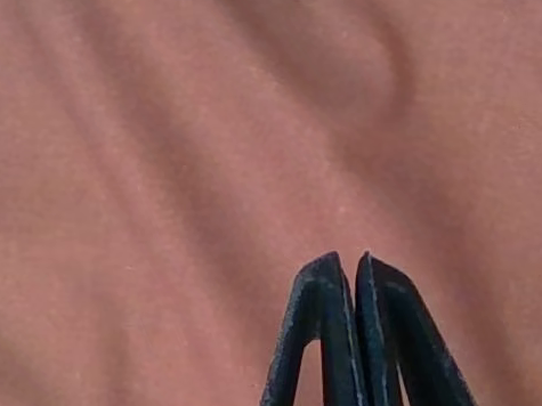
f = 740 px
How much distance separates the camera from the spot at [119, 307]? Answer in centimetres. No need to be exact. Approximately 21 cm.
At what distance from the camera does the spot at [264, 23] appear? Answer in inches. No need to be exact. Depth: 8 in.
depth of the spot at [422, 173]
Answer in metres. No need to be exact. I'd estimate 0.19 m.
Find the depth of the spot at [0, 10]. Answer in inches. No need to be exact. The depth is 8 in.
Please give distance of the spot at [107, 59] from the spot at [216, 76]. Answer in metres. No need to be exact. Around 0.03 m, point to point.
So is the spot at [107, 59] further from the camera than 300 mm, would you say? No.
